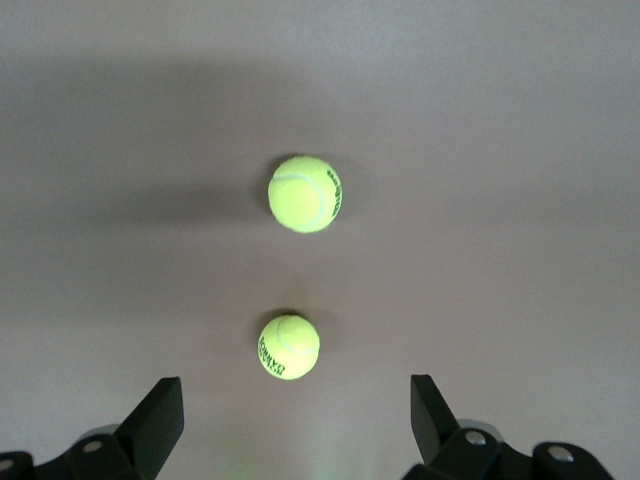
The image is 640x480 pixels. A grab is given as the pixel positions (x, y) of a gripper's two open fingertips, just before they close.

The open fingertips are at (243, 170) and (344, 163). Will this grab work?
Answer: No

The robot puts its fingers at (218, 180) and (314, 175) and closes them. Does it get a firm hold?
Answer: No

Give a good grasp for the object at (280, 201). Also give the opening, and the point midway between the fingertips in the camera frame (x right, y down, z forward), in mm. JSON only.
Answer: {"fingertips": [[258, 198], [352, 186]], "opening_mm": 86, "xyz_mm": [-15, -45, 355]}

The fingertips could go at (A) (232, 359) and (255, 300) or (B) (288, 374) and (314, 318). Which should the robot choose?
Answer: B

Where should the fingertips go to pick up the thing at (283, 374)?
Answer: [[250, 344], [328, 342]]

